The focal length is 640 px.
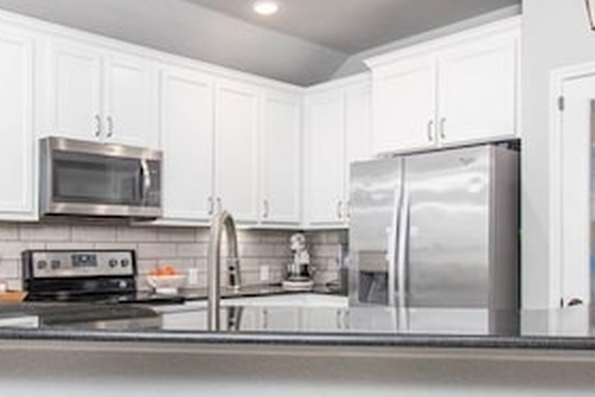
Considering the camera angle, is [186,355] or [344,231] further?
[344,231]

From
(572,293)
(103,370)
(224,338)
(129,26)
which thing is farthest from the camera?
(129,26)

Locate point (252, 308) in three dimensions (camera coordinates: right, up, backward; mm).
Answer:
(-117, -277, -1583)

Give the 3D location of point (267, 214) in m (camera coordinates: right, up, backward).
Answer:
(-0.24, -0.13, -4.68)

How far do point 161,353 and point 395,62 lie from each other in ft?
10.7

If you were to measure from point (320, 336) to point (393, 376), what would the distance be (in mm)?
275

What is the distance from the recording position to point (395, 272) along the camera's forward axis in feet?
11.8

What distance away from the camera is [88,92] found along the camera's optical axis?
3.70 metres

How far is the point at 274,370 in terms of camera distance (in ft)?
4.24

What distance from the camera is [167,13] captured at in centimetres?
398

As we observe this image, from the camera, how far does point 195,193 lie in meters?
4.23

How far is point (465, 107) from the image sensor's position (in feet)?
12.7

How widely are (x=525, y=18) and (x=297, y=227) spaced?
6.90ft

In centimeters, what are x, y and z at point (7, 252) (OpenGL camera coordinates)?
(-167, -31, -351)

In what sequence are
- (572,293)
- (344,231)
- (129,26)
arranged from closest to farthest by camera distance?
(572,293) → (129,26) → (344,231)

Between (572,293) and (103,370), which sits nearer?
(103,370)

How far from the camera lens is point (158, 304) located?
12.0ft

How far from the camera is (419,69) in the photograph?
4.11m

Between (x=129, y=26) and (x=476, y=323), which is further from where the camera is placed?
(x=129, y=26)

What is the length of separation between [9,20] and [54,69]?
0.34 meters

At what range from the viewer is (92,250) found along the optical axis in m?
3.86

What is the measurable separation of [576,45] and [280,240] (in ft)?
8.36

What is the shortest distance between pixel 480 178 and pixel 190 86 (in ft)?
6.39
